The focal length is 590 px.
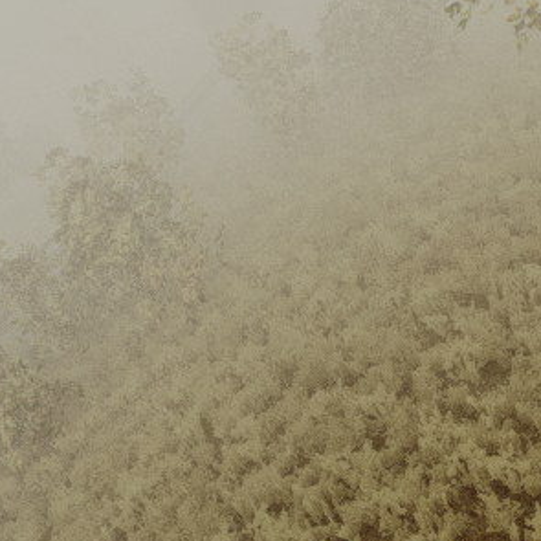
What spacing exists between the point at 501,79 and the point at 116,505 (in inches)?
530

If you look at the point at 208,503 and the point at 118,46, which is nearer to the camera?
the point at 208,503

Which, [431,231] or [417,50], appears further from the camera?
[417,50]

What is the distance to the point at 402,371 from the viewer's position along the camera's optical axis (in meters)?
8.39

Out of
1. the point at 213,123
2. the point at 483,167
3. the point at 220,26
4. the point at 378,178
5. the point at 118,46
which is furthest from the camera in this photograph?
the point at 118,46

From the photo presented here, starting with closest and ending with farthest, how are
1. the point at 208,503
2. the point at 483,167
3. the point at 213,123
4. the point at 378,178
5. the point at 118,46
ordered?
the point at 208,503, the point at 483,167, the point at 378,178, the point at 213,123, the point at 118,46

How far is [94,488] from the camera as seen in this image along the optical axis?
385 inches

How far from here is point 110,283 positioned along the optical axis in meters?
14.3

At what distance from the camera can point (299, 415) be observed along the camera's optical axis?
8.89 meters

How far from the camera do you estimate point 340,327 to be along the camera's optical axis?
31.7 ft

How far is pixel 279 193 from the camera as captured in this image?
16.1 m

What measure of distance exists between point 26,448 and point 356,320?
21.6ft

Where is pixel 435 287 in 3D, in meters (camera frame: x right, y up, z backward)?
(2.74, -0.24, -9.52)

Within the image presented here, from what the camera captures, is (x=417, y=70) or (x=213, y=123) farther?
(x=213, y=123)

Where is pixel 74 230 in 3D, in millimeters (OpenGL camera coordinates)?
(-4080, 899, -12623)

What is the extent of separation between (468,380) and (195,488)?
4.24 m

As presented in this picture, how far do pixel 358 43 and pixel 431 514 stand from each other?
567 inches

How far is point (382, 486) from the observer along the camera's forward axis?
7.04 metres

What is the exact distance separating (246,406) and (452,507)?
3878mm

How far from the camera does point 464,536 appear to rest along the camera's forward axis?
649cm

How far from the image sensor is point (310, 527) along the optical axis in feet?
23.5
